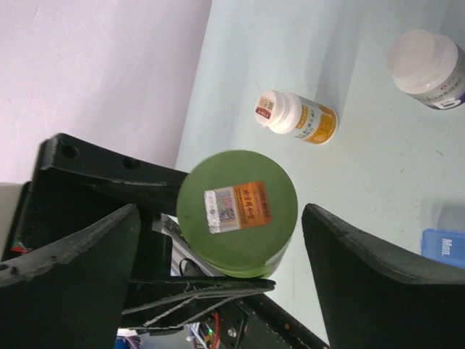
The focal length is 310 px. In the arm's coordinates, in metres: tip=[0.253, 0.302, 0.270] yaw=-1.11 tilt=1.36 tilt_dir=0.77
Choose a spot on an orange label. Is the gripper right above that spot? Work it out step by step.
Orange label: at (250, 192)
Going straight down, the gripper lands at: (437, 240)
Offset right in the picture ≈ 0.029 m, ignoring height (the point only appears left of the landing spot because of the viewpoint)
Offset up in the picture ≈ 0.002 m
Picture right, in the arm's axes = (cos(yaw), sin(yaw)) = (cos(-1.11), sin(-1.11)) = (0.445, -0.896)
Picture up, in the arm's axes = (-sin(yaw), cos(yaw)) = (0.896, 0.445)
Move = offset right × picture right + offset up × picture up = 0.029 × (0.445, -0.896) + 0.002 × (0.896, 0.445) = (0.015, -0.025) m
New position = tip + move = (0.253, 0.302) + (0.015, -0.025) = (0.268, 0.277) m
Length of the move = √(0.015² + (-0.025)²) = 0.029 m
Lined up (within 0.02 m)? 0.029 ≥ 0.02, so no
